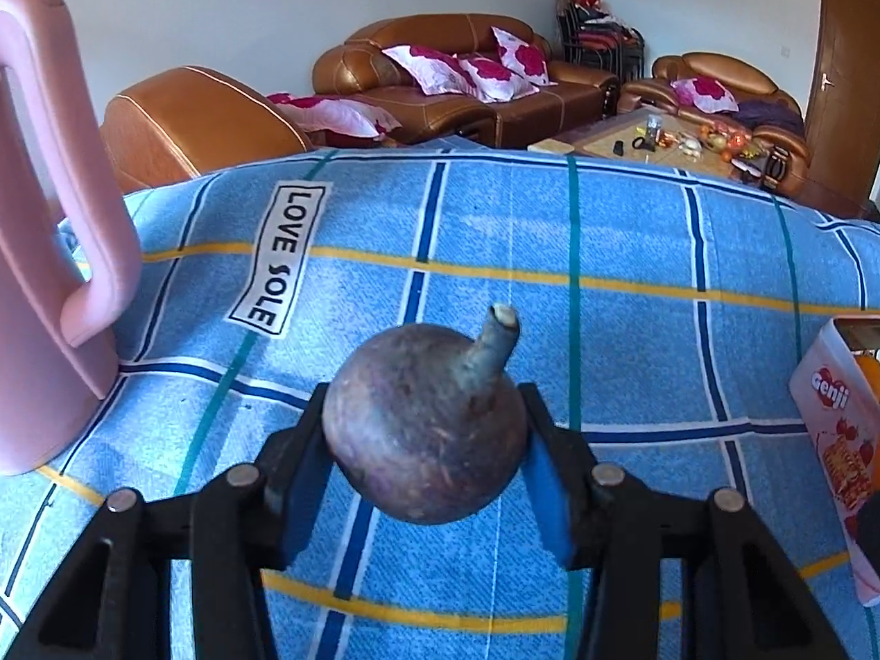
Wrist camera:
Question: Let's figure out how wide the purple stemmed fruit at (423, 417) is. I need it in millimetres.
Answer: About 45 mm

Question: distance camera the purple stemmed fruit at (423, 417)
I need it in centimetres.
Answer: About 8.2 cm

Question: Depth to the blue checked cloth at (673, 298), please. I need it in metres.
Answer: About 0.201 m

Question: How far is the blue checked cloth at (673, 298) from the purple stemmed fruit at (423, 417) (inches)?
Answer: About 7.1 in

